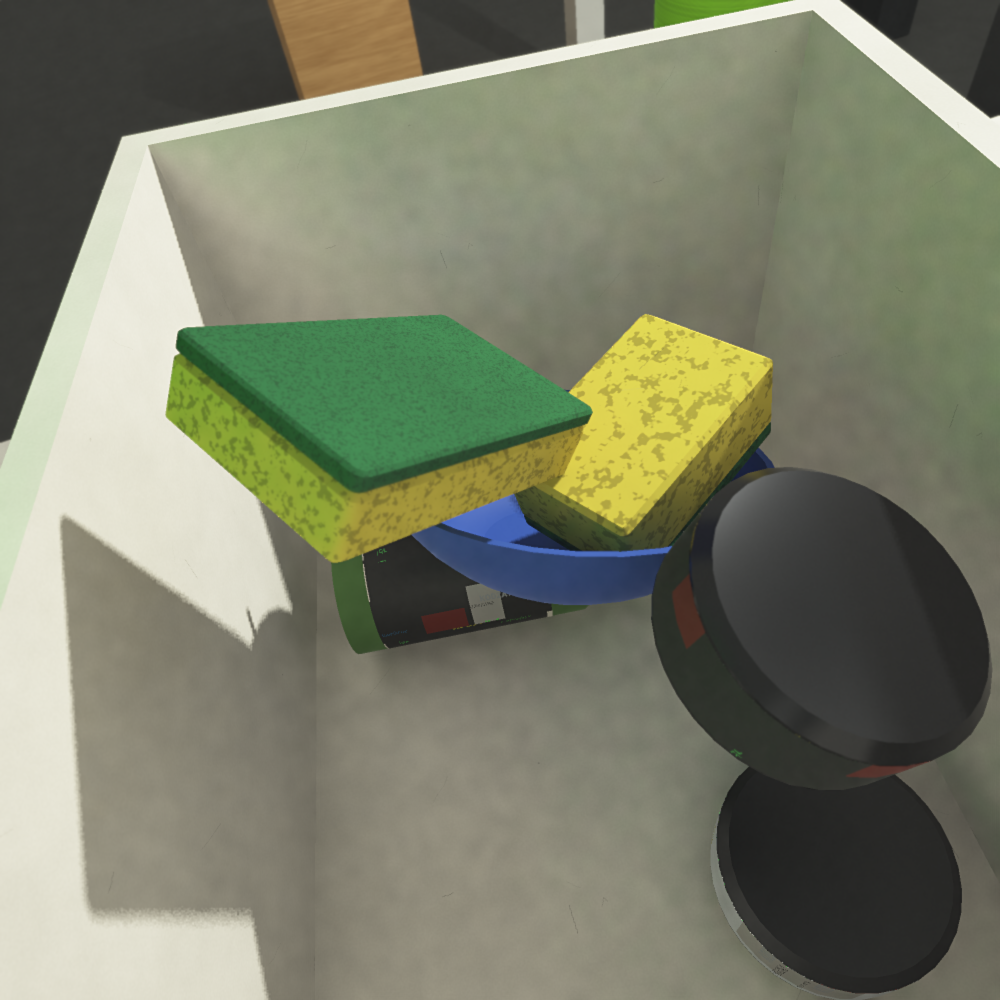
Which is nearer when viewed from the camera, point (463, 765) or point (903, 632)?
point (903, 632)

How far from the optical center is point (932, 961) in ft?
0.83

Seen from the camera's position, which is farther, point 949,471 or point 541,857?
point 541,857

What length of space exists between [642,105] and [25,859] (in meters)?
0.34

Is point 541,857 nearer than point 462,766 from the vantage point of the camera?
Yes

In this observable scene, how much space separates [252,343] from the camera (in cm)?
19.3

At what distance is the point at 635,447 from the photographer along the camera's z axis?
253mm

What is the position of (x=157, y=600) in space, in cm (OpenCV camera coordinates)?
(-10.8, 3.2, 23.5)

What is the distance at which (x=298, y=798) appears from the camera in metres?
0.33

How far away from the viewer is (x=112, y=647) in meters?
0.20

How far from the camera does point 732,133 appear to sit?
1.101ft

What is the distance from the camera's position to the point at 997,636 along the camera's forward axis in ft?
0.86

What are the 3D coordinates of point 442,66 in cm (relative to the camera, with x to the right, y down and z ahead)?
(-19.2, -144.5, 248.3)

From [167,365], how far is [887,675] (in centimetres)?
25.7

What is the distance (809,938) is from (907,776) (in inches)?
3.82

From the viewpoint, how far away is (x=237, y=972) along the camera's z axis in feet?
0.78

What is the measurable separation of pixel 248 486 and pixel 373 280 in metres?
0.21
